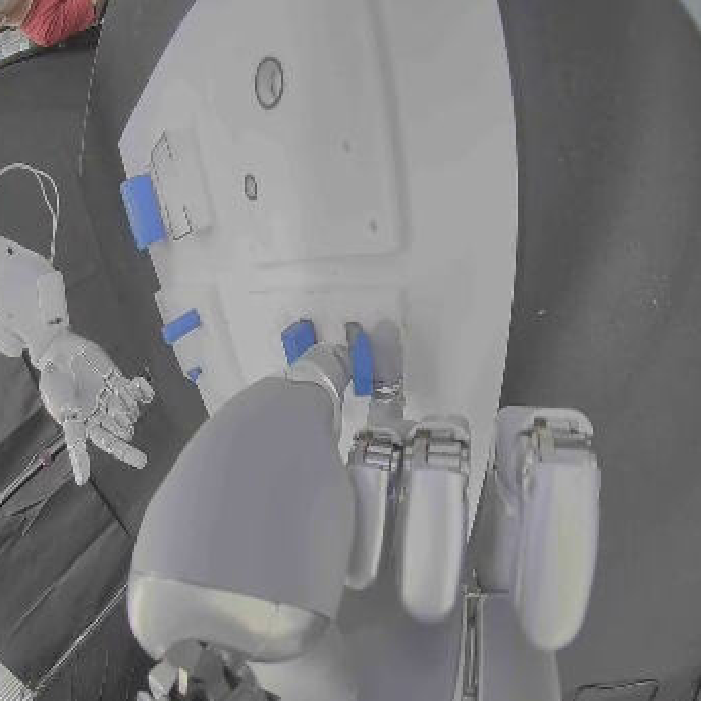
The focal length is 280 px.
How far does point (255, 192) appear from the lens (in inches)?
5.96

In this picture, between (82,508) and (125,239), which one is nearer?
(125,239)

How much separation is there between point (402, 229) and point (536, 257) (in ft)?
0.198

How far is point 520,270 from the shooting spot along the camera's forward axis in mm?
107

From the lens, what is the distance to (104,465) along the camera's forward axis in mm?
759

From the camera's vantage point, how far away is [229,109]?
138 mm

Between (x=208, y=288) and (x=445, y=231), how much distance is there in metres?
0.204

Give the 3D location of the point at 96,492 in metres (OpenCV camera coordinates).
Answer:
(-1.017, 0.433, 0.735)

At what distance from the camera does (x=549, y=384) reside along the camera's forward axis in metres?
0.115

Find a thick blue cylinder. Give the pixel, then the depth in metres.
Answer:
(139, 206), 0.214 metres

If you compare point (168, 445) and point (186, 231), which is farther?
point (168, 445)

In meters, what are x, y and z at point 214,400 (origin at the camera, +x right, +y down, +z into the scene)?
(-0.187, 0.053, 0.345)

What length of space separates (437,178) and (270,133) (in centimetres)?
9.0

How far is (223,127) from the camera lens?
14.6 centimetres

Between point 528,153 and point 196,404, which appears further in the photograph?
point 196,404

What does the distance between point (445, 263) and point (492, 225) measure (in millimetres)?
25

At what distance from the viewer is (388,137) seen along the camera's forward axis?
0.348 ft

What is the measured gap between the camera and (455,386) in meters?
0.139
